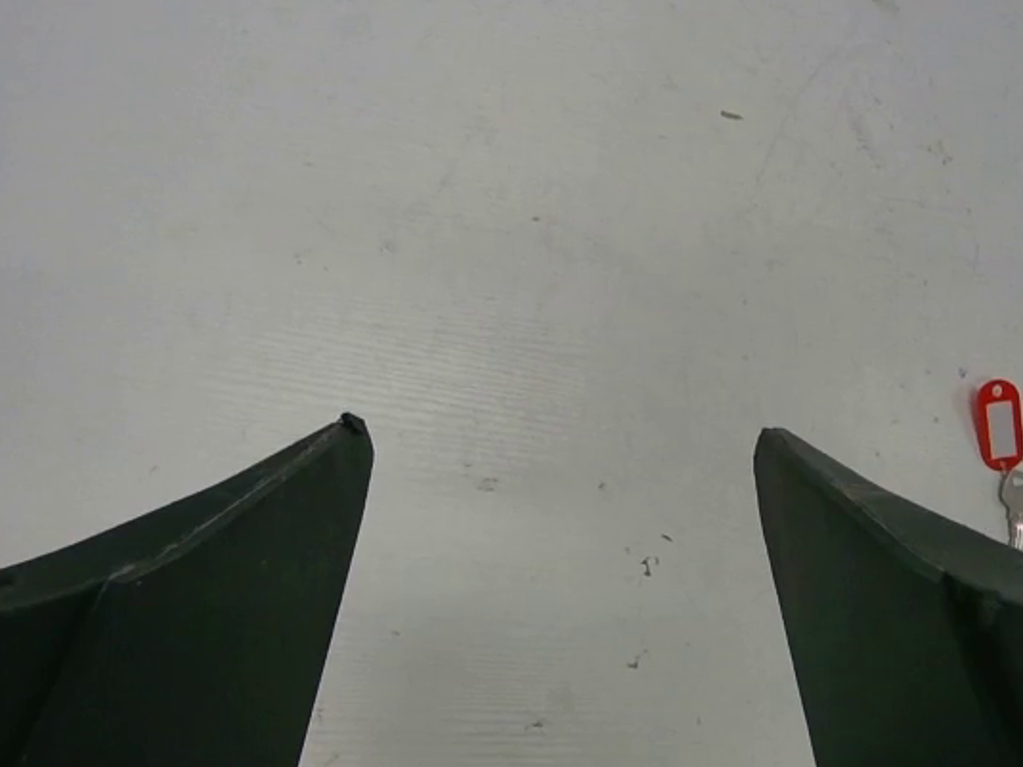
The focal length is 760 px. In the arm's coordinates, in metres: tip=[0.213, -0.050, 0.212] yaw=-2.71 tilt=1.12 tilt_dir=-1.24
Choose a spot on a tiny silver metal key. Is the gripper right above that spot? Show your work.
Tiny silver metal key: pixel (1022, 484)
Going straight down, the gripper lands at: (487, 487)
Offset right in the picture ≈ 0.277 m
Offset up in the picture ≈ 0.007 m
Picture right, in the arm's axes = (cos(yaw), sin(yaw)) = (cos(-2.71), sin(-2.71)) = (-0.908, -0.418)
Picture up, in the arm's axes = (-sin(yaw), cos(yaw)) = (0.418, -0.908)
Move = offset right × picture right + offset up × picture up = 0.277 × (-0.908, -0.418) + 0.007 × (0.418, -0.908) = (-0.249, -0.122) m
Goal = tip + move = (0.213, -0.050) + (-0.249, -0.122) = (-0.036, -0.172) m
Length of the move = √((-0.249)² + (-0.122)²) = 0.277 m
Lined up (within 0.02 m)? 0.277 ≥ 0.02, so no
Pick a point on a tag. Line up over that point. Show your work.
Tag: pixel (997, 404)
Going straight down, the gripper lands at: (487, 487)
Offset right in the picture ≈ 0.261 m
Offset up in the picture ≈ 0.047 m
Picture right, in the arm's axes = (cos(yaw), sin(yaw)) = (cos(-2.71), sin(-2.71)) = (-0.908, -0.418)
Picture up, in the arm's axes = (-sin(yaw), cos(yaw)) = (0.418, -0.908)
Move = offset right × picture right + offset up × picture up = 0.261 × (-0.908, -0.418) + 0.047 × (0.418, -0.908) = (-0.217, -0.152) m
Goal = tip + move = (0.213, -0.050) + (-0.217, -0.152) = (-0.004, -0.202) m
Length of the move = √((-0.217)² + (-0.152)²) = 0.265 m
Lined up already (within 0.02 m)? 0.265 ≥ 0.02, so no
